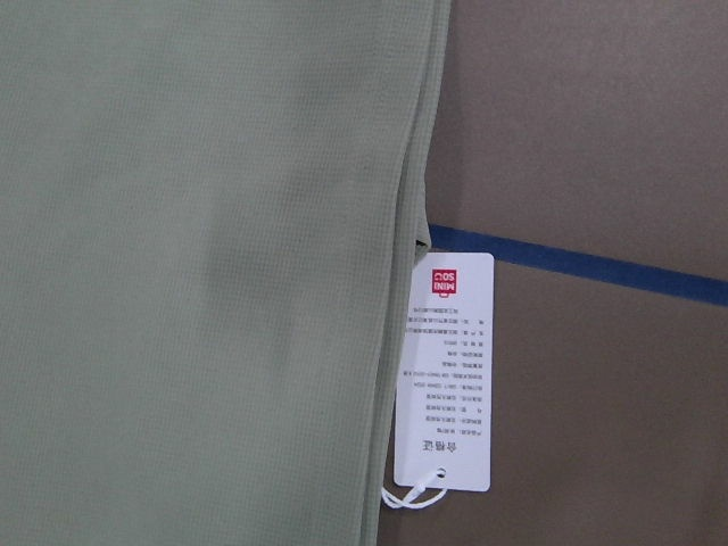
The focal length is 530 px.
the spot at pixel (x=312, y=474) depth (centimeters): 22.5
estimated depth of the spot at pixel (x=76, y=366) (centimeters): 24.7
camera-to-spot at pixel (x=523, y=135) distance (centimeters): 22.4
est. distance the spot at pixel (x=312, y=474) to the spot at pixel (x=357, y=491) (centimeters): 2.1
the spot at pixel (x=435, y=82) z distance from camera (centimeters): 22.5
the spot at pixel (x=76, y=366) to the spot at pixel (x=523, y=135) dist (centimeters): 22.8
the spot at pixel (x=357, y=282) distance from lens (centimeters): 22.6
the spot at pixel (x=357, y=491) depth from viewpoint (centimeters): 22.1
